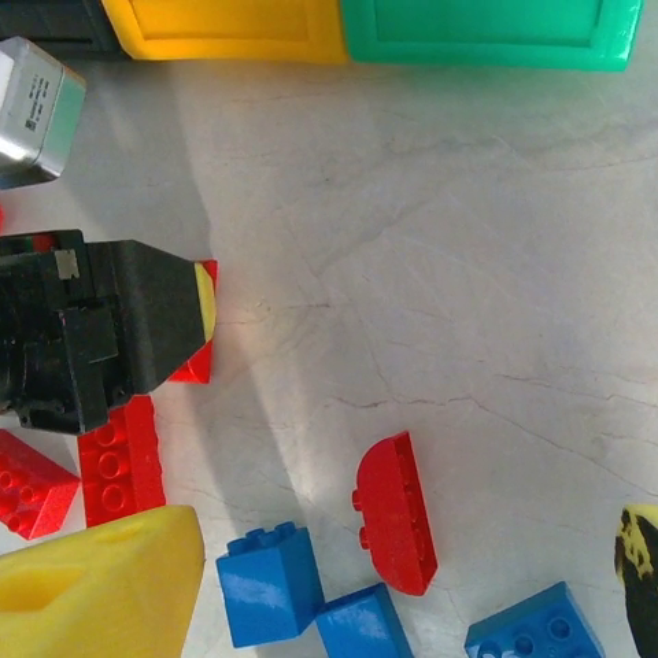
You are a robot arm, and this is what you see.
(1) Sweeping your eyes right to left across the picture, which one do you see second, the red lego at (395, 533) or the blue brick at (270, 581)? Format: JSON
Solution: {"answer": "the blue brick"}
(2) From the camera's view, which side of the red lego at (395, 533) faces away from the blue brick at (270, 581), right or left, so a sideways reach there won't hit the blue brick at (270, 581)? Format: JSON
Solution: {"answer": "right"}
